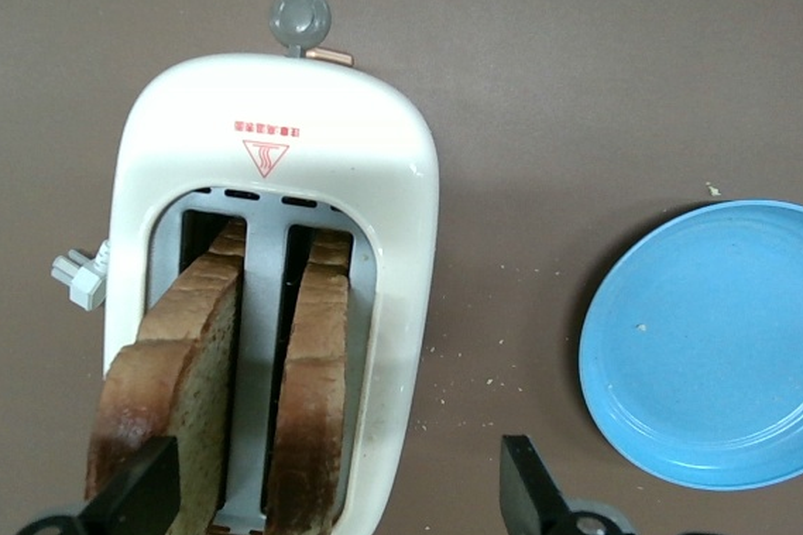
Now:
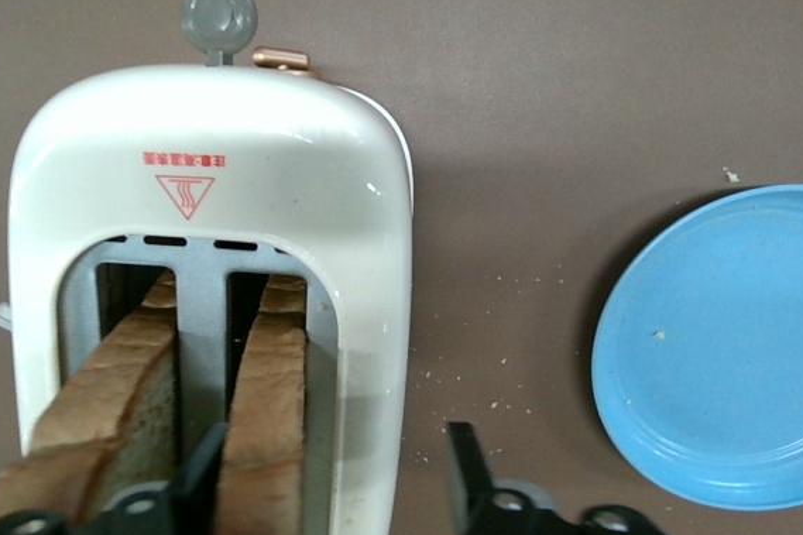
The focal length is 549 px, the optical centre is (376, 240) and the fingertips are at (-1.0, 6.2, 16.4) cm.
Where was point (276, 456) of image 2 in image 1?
[326, 357]
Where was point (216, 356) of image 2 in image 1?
[273, 293]
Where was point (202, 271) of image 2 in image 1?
[269, 222]
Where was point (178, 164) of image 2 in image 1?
[261, 132]
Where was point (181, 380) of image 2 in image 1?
[241, 312]
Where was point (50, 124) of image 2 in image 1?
[161, 93]
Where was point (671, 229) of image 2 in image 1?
[657, 231]
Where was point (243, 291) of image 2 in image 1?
[297, 244]
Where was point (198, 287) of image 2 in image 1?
[264, 234]
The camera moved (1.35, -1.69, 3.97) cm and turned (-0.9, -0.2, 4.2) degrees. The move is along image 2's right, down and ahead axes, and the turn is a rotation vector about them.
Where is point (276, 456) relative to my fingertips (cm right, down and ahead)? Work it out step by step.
In image 1: (326, 357)
Lens distortion: small
Corrected for the turn = (326, 357) rotated by (0.9, 0.2, -4.2) degrees = (336, 351)
Parallax in y = 351 - 456 = -105 px
Pixels from centre = 351 - 240 = 111 px
Depth = (focal length · move down - pixels from centre · move ahead) / parallax = (549 · (-1.69) - 111 · 3.97) / (-105) = (-927.81 - 440.67) / (-105) = -1368.48 / (-105) = 13.0 cm
Right of the camera = (x - centre x) · depth / focal length = (276 - 376) · 13.0 / 549 = -2.4 cm
Down from the camera = (y - centre y) · depth / focal length = (456 - 240) · 13.0 / 549 = 5.1 cm
From the fingertips = (right, down, depth) - fingertips = (-2.4, 5.1, 13.0) - (-1.0, 6.2, 16.4) = (-1.4, -1.1, -3.4) cm
Is that point where the fingertips would close? maybe
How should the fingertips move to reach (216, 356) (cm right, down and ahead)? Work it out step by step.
In image 1: (273, 293)
Lens distortion: small
Corrected for the turn = (273, 293) rotated by (0.9, 0.2, -4.2) degrees = (279, 292)
Parallax in y = 292 - 356 = -64 px
Pixels from centre = 292 - 240 = 52 px
Depth = (focal length · move down - pixels from centre · move ahead) / parallax = (549 · (-1.69) - 52 · 3.97) / (-64) = (-927.81 - 206.44) / (-64) = -1134.25 / (-64) = 17.7 cm
Right of the camera = (x - centre x) · depth / focal length = (216 - 376) · 17.7 / 549 = -5.2 cm
Down from the camera = (y - centre y) · depth / focal length = (356 - 240) · 17.7 / 549 = 3.7 cm
From the fingertips = (right, down, depth) - fingertips = (-5.2, 3.7, 17.7) - (-1.0, 6.2, 16.4) = (-4.2, -2.5, 1.3) cm
Is that point where the fingertips would close? no
